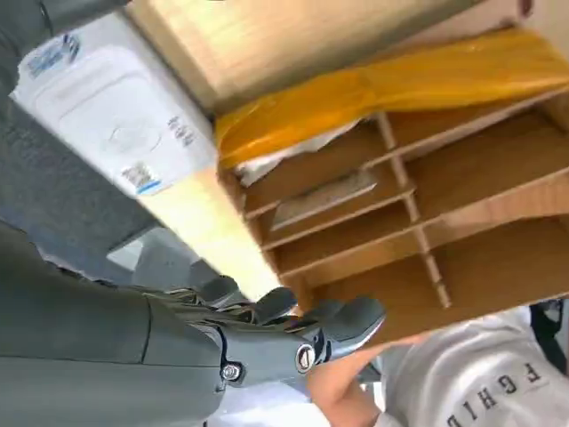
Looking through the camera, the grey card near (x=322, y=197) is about 8 in away.
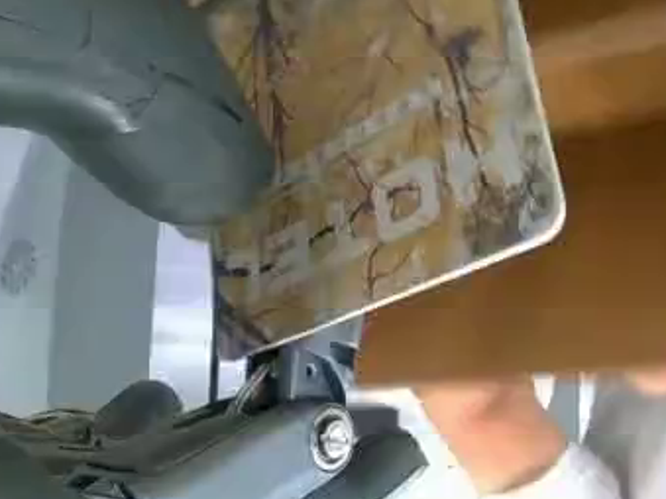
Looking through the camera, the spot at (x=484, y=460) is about 26 in away.
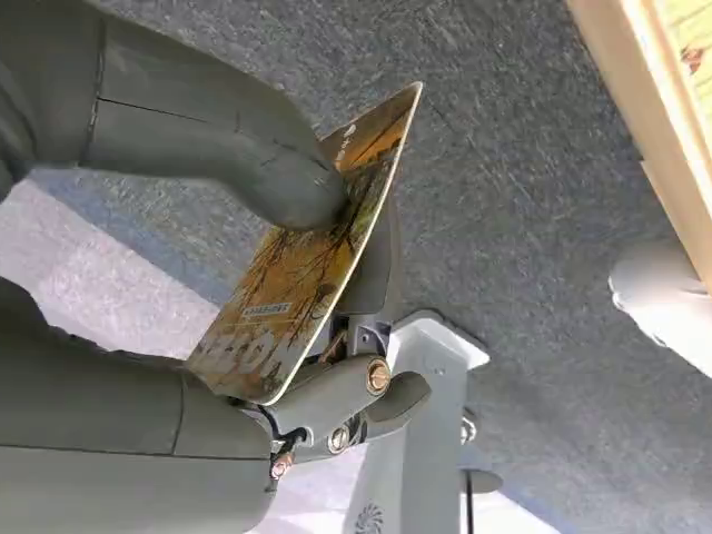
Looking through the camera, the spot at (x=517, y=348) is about 52 in away.
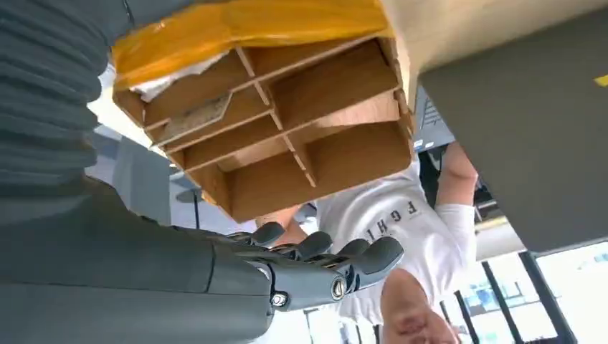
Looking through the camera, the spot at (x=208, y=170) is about 12 in away.
